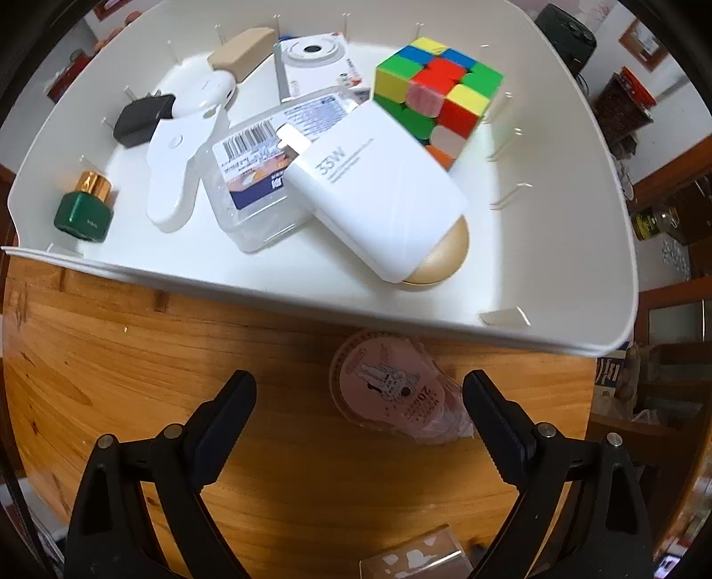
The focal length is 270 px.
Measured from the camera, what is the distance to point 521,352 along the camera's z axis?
0.132m

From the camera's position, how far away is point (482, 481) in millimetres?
121

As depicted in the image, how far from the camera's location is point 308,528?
11.4 centimetres

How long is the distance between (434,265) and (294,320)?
69 millimetres

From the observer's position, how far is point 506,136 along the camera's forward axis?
12.9 cm

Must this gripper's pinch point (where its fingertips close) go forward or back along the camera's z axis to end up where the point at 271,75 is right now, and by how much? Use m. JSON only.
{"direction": "forward", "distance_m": 0.019}

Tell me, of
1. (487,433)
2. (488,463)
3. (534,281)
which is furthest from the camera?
(488,463)

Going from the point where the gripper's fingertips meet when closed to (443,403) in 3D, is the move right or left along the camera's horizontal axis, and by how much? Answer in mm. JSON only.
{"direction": "right", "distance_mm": 39}

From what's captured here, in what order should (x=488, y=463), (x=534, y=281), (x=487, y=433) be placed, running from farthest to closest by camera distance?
(x=488, y=463) > (x=534, y=281) > (x=487, y=433)

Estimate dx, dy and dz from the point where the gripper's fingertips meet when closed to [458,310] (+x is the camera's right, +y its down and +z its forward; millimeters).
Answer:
(51, -29, 1)

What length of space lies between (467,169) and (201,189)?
16.0cm

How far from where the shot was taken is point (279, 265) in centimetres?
13.0

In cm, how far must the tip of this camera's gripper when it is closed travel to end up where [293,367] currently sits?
3.0

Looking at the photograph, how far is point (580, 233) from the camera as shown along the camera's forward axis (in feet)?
0.244

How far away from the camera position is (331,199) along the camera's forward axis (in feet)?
0.266

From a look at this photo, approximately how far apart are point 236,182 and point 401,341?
9.8 cm

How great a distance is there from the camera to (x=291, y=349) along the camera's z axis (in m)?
0.127

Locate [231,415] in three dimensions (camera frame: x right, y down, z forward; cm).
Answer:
(-4.5, 4.2, 8.4)

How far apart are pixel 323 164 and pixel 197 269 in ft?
0.307

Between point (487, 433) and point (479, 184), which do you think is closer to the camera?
point (487, 433)

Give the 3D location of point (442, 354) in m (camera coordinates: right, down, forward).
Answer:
(0.043, 0.028, 0.130)

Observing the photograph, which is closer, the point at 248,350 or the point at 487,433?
the point at 487,433

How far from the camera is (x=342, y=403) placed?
110 millimetres

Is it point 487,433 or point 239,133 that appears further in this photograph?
point 239,133

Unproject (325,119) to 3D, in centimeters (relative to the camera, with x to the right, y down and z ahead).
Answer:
(-1.5, -8.3, 10.7)

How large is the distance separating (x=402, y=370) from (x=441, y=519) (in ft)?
0.345

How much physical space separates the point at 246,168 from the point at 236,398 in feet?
0.307
